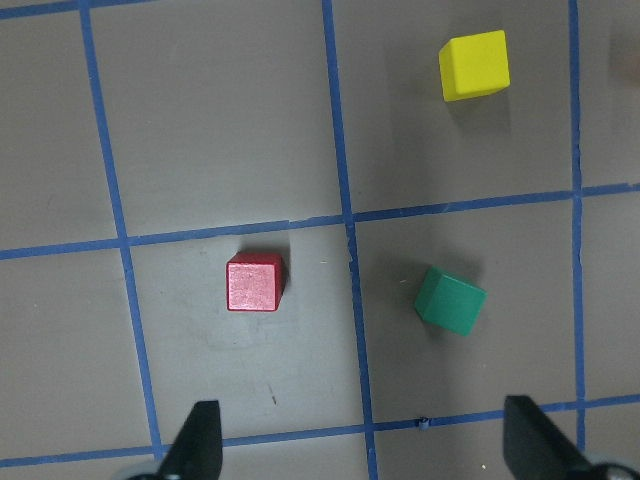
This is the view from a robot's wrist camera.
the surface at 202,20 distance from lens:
0.454 m.
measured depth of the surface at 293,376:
0.510 m.
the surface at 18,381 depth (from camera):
0.505 m.
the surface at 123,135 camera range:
0.469 m.
